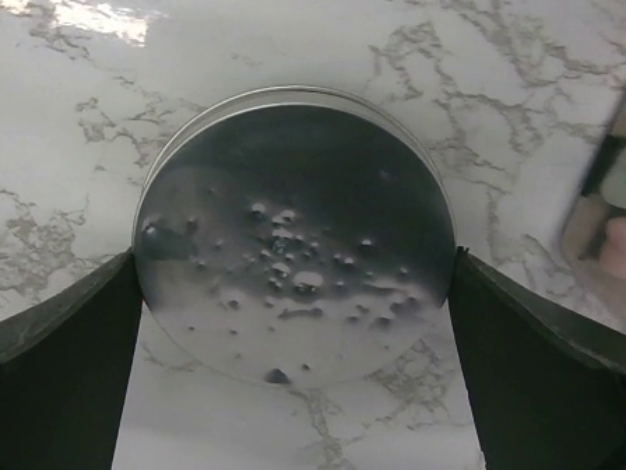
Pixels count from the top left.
Prompt: What distance separates the white marble tabletop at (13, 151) from the round silver metal lid at (299, 224), in centimeters? Answer in JSON.
Response: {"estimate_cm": 8.3}

Prompt: What's the actual width across the round silver metal lid, in centimeters? Answer in JSON.
Response: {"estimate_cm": 7.9}

